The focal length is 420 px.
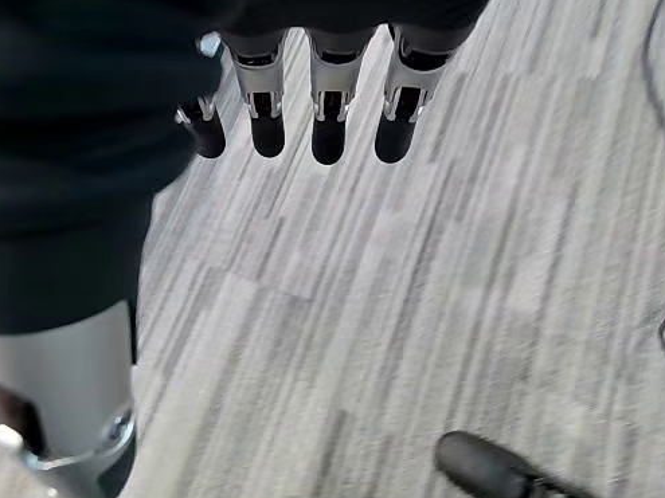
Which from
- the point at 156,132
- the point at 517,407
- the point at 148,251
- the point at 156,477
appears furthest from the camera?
the point at 148,251

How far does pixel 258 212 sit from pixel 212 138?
64.9cm

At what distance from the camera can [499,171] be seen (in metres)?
0.681

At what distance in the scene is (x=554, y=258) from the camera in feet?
2.010

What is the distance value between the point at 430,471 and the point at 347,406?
0.442ft

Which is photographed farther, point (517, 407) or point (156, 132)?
point (517, 407)

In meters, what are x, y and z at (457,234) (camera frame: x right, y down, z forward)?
(0.188, -0.023, 0.664)

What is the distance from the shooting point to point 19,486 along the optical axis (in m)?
0.775

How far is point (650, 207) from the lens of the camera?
601mm

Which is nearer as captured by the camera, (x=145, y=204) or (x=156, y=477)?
(x=145, y=204)

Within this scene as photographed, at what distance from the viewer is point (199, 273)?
2.609 feet

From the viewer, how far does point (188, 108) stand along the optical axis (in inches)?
4.89

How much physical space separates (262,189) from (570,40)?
56.9cm

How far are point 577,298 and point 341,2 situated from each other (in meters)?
0.607

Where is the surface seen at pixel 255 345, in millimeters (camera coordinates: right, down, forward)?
(-129, 163, 705)

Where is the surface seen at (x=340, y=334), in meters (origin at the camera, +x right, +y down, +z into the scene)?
(0.012, 0.134, 0.665)

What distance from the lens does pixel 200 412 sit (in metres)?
0.695

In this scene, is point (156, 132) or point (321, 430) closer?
point (156, 132)

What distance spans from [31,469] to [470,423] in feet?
1.884

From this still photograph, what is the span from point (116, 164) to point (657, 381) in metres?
0.647

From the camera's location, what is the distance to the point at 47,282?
0.064 m

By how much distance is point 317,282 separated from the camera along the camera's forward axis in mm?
710

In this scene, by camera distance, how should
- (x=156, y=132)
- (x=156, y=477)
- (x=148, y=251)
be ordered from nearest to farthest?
(x=156, y=132) < (x=156, y=477) < (x=148, y=251)
